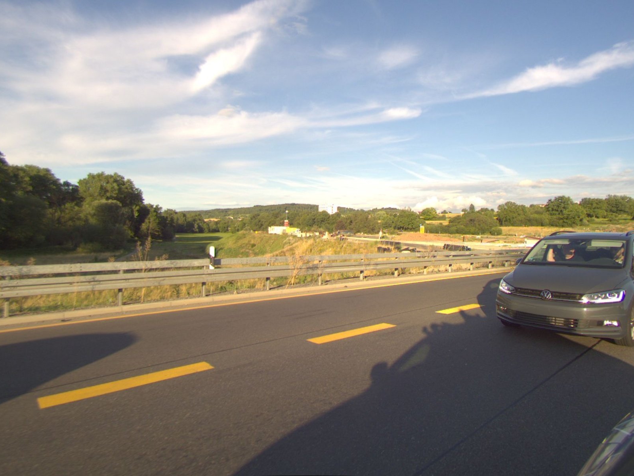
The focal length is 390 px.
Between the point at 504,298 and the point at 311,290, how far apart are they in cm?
557

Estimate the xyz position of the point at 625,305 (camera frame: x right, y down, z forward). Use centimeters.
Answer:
(411, 86, 532)

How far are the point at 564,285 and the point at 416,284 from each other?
6.90 meters

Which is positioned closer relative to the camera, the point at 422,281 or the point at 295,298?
the point at 295,298

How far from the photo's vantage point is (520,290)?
620cm

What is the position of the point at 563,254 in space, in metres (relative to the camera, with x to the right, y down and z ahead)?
(4.68, 0.30, 7.54)

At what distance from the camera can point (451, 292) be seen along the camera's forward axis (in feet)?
35.3

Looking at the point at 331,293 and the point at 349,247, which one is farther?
the point at 349,247

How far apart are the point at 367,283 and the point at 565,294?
23.8ft

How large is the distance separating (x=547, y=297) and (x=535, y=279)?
12.9 inches

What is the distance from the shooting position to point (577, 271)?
5.97 metres

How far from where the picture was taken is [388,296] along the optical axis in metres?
10.1

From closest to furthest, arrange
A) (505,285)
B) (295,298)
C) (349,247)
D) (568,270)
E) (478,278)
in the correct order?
(568,270)
(505,285)
(295,298)
(478,278)
(349,247)

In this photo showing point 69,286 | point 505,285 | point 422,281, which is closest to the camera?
point 505,285

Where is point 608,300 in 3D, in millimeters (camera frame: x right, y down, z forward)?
(3959, 815, 5414)

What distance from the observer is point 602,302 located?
5.39 metres

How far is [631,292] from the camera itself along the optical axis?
5.42 meters

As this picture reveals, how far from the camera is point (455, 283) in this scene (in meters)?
13.0

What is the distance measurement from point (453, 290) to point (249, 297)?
5670 millimetres

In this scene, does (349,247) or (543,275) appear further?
(349,247)

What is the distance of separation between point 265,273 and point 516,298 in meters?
6.48

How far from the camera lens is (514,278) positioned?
21.0 feet

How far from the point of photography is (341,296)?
9.99 metres
